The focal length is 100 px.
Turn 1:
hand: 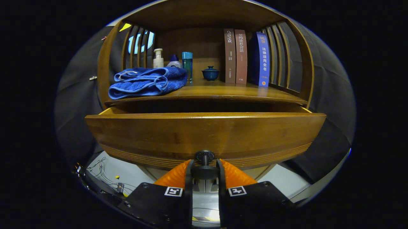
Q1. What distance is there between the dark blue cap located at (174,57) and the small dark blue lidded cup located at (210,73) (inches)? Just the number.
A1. 6.8

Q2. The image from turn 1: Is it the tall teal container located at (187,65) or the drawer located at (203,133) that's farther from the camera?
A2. tall teal container

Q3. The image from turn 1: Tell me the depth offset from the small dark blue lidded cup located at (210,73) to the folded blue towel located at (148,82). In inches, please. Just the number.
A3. -7.2

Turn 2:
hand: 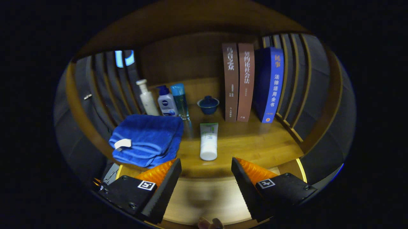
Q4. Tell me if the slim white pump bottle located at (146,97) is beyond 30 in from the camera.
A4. No.

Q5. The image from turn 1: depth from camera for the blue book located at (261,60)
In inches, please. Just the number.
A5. 10.7

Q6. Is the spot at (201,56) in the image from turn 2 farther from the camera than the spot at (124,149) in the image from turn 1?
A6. Yes.

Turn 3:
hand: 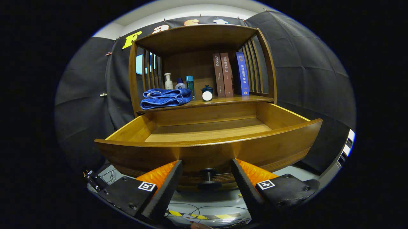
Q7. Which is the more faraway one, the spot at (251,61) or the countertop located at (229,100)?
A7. spot at (251,61)

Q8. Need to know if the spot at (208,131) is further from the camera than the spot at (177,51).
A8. No.

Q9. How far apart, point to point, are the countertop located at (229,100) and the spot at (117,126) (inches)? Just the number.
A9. 53.8

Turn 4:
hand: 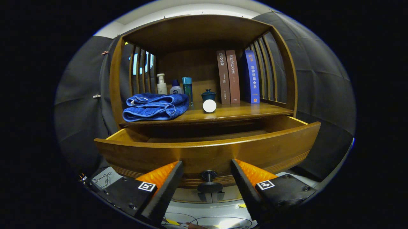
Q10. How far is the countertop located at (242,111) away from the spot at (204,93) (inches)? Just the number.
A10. 9.4

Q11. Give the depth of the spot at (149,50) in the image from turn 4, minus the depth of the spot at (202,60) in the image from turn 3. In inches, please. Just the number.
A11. -8.7

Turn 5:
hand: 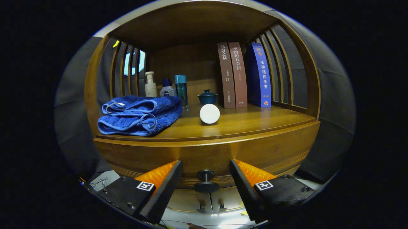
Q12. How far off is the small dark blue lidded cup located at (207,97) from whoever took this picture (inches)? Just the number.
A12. 13.9

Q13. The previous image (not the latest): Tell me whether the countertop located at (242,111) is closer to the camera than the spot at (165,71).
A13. Yes.

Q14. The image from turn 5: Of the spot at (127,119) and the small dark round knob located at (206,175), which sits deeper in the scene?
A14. spot at (127,119)

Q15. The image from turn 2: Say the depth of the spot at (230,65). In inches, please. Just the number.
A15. 8.9

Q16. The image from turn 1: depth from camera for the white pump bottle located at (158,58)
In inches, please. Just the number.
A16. 12.5

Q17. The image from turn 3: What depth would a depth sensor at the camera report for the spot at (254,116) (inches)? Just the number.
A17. 18.2

